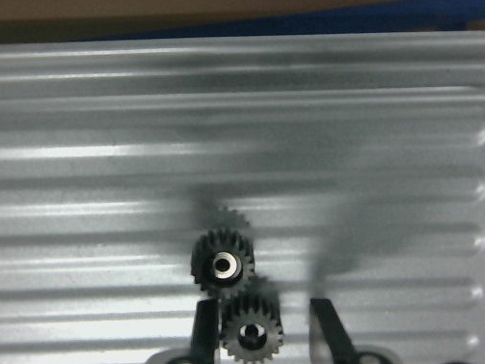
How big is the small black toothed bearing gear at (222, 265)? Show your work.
Actual size ≈ 2.3 cm
Edges: (222, 228), (222, 297)
Size in pixels = 297 - 228 = 69 px
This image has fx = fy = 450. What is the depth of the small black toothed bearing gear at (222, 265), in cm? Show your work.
Distance from the camera = focal length * actual size / size in pixels = 450 * 2.3 / 69 = 15.0 cm
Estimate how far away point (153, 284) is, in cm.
15.8
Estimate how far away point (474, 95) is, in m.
0.149
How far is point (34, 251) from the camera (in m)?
0.156
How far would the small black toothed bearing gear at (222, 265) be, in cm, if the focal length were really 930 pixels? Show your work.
Distance from the camera = focal length * actual size / size in pixels = 930 * 2.3 / 69 = 31.0 cm
